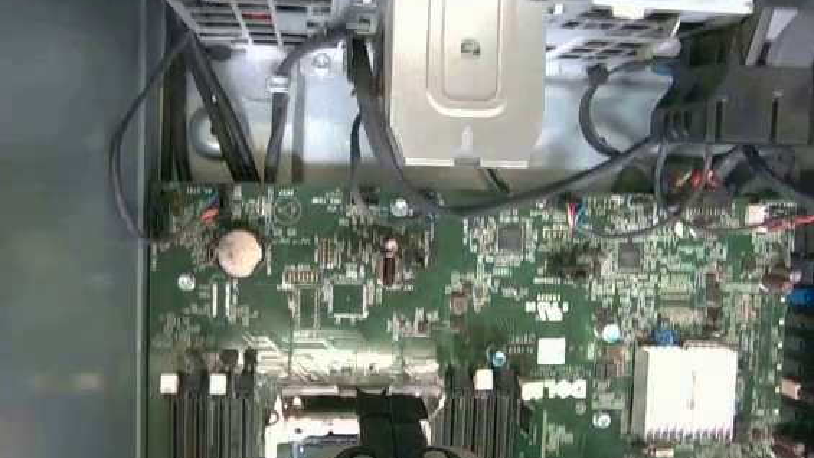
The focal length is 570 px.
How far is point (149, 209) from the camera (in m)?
0.251
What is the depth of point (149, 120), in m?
0.253
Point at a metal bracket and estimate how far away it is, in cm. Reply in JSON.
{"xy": [467, 33], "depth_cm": 17.7}
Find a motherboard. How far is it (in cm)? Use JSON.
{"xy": [621, 360], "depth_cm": 27.3}
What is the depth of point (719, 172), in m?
0.264
